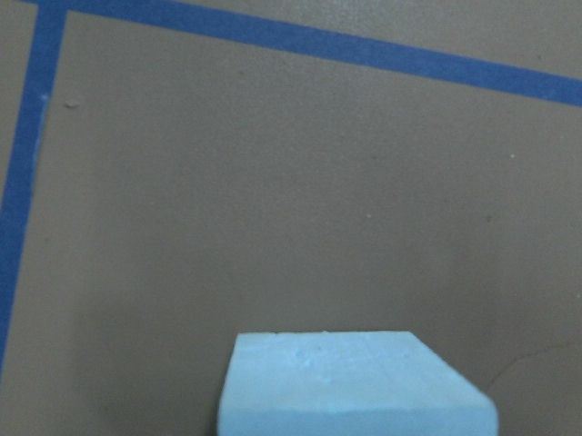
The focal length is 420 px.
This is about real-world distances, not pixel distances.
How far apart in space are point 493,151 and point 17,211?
0.588ft

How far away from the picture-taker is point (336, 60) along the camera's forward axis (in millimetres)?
160

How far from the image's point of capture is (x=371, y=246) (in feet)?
0.526

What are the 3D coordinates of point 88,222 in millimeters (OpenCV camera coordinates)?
(-74, 2, 154)

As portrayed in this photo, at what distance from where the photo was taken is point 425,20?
162mm

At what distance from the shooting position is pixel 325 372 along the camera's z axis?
0.123 metres

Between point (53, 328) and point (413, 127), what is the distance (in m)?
0.154

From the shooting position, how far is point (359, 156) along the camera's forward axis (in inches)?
6.31

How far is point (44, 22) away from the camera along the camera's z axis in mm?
152

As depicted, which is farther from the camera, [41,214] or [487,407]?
[41,214]

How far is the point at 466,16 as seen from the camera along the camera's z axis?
6.42 inches

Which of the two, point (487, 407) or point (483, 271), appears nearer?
point (487, 407)

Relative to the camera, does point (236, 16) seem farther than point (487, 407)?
Yes

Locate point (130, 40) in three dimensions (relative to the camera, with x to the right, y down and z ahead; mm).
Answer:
(-59, -65, 155)

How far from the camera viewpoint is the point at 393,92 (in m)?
0.161

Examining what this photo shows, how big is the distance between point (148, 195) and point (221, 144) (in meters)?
0.033

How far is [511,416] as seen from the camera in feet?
0.532

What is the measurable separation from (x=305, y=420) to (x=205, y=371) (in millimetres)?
67

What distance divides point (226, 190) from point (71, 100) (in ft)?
0.215

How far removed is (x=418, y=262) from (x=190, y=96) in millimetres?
107

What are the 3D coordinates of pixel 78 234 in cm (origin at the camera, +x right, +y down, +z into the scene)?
(-7.8, 0.7, 15.4)
